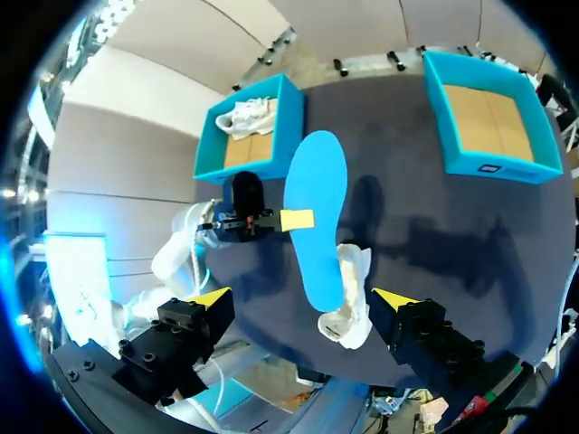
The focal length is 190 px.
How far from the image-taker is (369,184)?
18.15 inches

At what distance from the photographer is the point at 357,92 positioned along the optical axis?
18.59 inches

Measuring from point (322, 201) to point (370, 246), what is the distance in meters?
0.281

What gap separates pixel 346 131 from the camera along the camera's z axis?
49.2 centimetres

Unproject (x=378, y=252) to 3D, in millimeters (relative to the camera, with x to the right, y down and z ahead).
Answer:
(191, 76, 446)

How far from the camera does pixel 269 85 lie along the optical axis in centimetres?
47.8

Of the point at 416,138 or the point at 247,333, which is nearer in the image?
the point at 416,138

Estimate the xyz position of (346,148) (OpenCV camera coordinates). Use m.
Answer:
(0.124, -0.205, 0.490)

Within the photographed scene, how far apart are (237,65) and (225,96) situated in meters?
0.458

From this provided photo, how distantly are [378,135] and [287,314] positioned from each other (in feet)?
1.980

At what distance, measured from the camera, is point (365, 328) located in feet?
1.313

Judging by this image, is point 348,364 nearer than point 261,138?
Yes

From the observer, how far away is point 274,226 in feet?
0.804

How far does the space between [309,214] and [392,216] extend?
0.289m

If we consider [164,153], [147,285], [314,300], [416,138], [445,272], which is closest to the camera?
[314,300]

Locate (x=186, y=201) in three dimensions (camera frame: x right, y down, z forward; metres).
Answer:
(-1.232, -0.229, 1.762)

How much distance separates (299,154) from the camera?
0.254 metres

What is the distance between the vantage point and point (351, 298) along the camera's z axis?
1.287 ft

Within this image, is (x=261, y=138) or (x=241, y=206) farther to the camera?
(x=261, y=138)

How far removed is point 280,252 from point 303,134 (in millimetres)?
379

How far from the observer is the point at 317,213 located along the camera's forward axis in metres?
0.236

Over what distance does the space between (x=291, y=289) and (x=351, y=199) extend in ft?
1.054

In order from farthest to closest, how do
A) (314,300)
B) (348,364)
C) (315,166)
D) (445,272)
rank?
(348,364)
(445,272)
(314,300)
(315,166)
